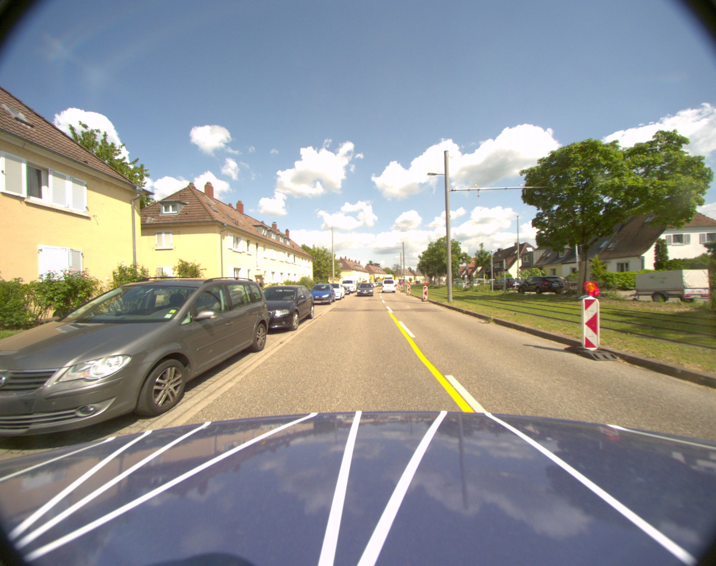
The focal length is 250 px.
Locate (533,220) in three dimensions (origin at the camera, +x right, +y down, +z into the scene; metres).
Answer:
(14.07, -5.26, 20.35)

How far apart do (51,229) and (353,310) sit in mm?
12796

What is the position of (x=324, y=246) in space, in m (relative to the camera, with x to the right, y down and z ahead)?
(-8.15, -9.20, 59.26)

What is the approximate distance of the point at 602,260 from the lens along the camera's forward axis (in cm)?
2676

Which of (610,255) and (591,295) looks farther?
(610,255)

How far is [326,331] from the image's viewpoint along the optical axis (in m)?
8.76

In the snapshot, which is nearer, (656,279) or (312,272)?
(656,279)

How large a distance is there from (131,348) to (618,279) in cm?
3372

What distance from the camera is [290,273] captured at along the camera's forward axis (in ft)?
120

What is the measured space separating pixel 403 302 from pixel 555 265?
113 feet

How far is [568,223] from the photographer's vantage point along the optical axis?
1763cm

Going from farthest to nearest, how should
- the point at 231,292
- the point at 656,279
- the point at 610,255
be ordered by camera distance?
the point at 610,255 → the point at 656,279 → the point at 231,292

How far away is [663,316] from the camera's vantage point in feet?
30.6

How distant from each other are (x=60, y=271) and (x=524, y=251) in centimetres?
5784

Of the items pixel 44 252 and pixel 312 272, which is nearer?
pixel 44 252

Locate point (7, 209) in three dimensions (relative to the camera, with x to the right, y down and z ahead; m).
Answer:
(-11.37, -2.46, 8.12)

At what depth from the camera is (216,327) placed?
4.08 meters

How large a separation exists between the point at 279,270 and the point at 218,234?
1238cm

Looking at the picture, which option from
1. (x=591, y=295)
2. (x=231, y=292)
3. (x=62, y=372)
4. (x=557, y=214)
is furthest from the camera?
(x=557, y=214)

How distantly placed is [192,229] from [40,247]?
11569 mm

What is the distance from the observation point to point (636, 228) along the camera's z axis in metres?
28.8

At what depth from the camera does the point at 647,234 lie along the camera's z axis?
88.0 feet

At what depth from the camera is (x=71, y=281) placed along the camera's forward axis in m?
7.68
